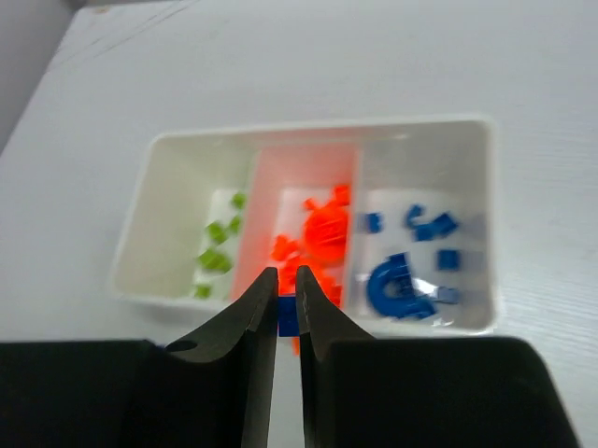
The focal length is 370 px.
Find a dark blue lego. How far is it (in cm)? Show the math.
Location: (443, 224)
Endpoints: (434, 232), (453, 218)
Span in the image = √((453 - 434)² + (232 - 218)²) = 24 px
True span ≈ 1.9 cm
Distance from the camera = focal length × true span / span in the image = 370 × 1.9 / 24 = 29.3 cm
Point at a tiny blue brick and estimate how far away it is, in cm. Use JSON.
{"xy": [449, 257], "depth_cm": 28.6}
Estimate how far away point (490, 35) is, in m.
0.35
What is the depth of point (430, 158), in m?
0.28
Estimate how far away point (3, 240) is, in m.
0.47
